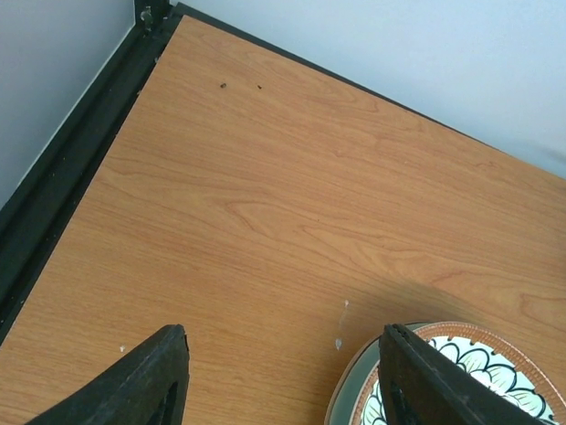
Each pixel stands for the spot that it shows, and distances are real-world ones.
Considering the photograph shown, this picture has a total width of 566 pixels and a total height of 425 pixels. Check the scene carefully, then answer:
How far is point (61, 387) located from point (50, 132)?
22.0 cm

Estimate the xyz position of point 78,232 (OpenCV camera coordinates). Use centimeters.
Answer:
(-14.9, 1.5, 25.5)

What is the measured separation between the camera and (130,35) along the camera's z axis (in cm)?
40.0

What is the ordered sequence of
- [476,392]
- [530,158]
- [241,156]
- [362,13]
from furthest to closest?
[530,158]
[362,13]
[241,156]
[476,392]

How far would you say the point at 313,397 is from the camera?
261mm

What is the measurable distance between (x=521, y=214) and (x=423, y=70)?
0.670ft

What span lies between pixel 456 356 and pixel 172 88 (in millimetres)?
339

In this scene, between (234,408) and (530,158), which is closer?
(234,408)

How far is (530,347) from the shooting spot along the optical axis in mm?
344

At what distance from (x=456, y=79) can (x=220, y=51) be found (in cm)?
26.9

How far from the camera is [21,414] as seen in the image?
8.02 inches

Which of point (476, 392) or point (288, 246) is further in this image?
point (288, 246)

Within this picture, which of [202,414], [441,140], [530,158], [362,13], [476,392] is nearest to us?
[476,392]

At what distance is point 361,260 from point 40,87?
0.31 meters

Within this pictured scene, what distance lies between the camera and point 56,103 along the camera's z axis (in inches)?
12.31

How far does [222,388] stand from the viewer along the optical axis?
244mm

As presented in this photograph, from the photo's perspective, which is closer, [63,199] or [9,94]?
[9,94]

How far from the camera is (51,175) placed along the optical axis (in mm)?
298

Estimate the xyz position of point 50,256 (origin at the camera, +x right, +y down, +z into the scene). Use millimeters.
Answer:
(-162, 31, 244)

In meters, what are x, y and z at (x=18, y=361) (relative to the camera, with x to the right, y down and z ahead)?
(-0.162, 0.091, 0.213)

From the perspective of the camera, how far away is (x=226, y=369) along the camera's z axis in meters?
0.25

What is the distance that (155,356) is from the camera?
75 millimetres

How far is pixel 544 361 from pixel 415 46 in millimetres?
345
